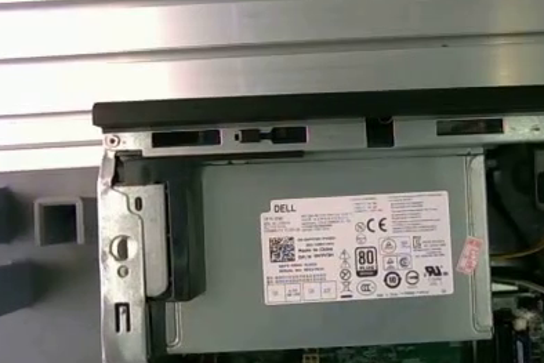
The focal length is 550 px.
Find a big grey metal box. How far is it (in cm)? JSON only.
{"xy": [234, 318], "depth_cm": 22.1}
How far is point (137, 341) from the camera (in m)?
0.21
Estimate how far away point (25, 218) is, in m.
0.37
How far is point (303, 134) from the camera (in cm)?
21.4
